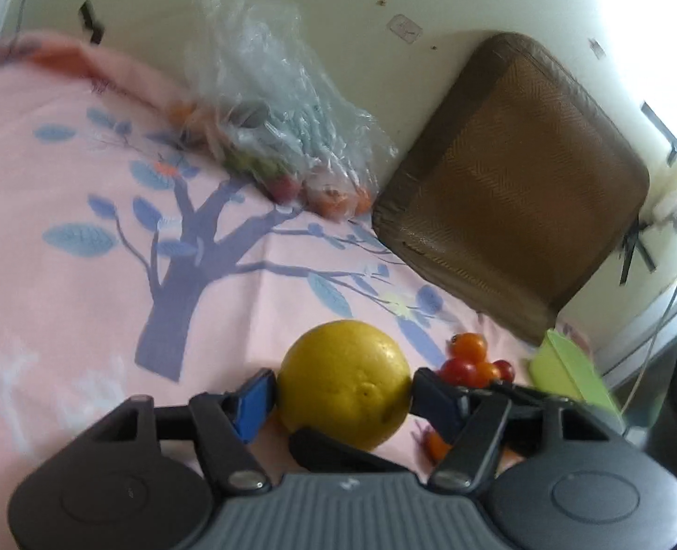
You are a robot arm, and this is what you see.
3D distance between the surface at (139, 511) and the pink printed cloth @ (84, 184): 22.4 cm
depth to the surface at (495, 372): 27.6 cm
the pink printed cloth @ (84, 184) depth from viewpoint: 18.5 cm
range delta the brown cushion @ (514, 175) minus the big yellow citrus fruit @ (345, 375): 26.3 cm
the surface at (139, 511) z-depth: 4.3 cm
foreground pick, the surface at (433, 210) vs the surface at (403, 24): The surface at (403, 24)
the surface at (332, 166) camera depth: 33.7 cm
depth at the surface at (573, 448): 5.8 cm
